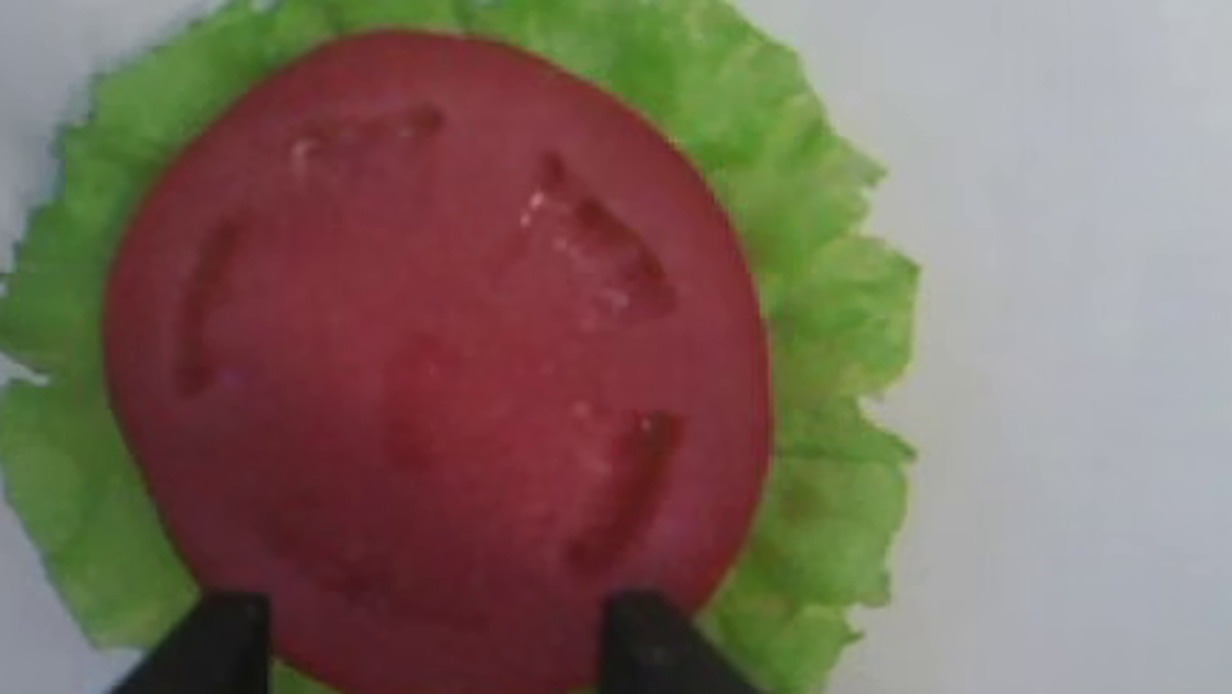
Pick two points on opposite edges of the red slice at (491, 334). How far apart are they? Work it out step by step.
Actual span ≈ 8.1 cm
Endpoints: (182, 557), (705, 182)
Span in the image = √((705 - 182)² + (557 - 182)²) = 644 px
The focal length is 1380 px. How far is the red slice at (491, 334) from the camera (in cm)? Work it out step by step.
Depth = focal length · actual span / span in the image = 1380 · 8.1 / 644 = 17.4 cm
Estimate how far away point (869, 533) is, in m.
0.17
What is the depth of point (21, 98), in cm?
19.9
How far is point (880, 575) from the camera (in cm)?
17.4
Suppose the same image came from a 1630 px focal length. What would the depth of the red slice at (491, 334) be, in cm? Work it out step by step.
Depth = focal length · actual span / span in the image = 1630 · 8.1 / 644 = 20.5 cm
